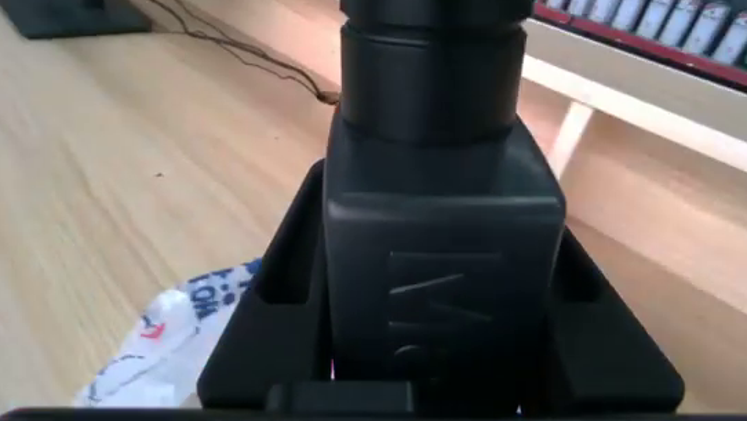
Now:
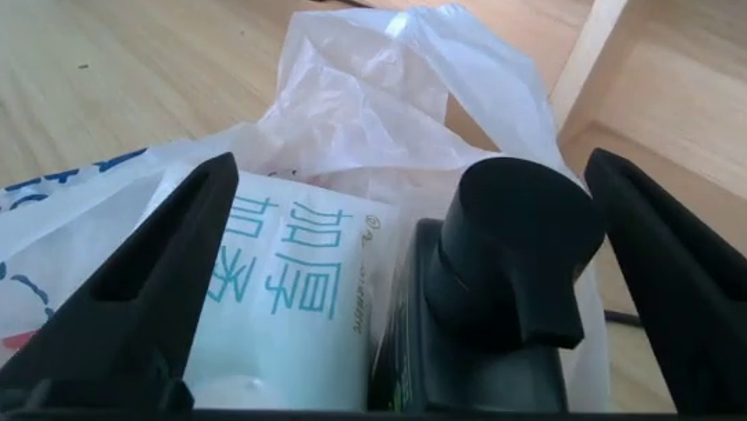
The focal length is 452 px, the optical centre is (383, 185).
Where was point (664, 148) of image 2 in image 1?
[615, 233]
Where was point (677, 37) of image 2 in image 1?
[617, 154]
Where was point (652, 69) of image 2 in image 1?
[601, 175]
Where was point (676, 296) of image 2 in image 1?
on the gripper
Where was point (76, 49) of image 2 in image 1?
[150, 159]
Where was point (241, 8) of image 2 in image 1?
[271, 112]
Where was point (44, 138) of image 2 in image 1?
[145, 241]
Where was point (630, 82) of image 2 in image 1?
[586, 183]
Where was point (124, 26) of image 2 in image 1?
[183, 135]
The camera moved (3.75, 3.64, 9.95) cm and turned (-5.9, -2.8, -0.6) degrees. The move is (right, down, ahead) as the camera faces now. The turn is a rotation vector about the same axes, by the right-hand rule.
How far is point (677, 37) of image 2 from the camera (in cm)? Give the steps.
Same point in image 1: (617, 154)
Lens distortion: small
With the camera's turn undone = (617, 154) rotated by (5.9, 2.8, 0.6) degrees = (650, 108)
Shift in y = 108 - 37 = 71 px
Pixels from centre = 108 - 185 = -77 px
Depth = (focal length * move down - pixels from centre * move ahead) / shift = (452 * 3.64 - (-77) * 9.95) / 71 = (1645.28 - (-766.15)) / 71 = 2411.43 / 71 = 34.0 cm
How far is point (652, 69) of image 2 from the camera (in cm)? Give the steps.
Same point in image 1: (601, 175)
Lens distortion: small
With the camera's turn undone = (601, 175) rotated by (5.9, 2.8, 0.6) degrees = (631, 130)
Shift in y = 130 - 69 = 61 px
Pixels from centre = 130 - 185 = -55 px
Depth = (focal length * move down - pixels from centre * move ahead) / shift = (452 * 3.64 - (-55) * 9.95) / 61 = (1645.28 - (-547.25)) / 61 = 2192.53 / 61 = 35.9 cm
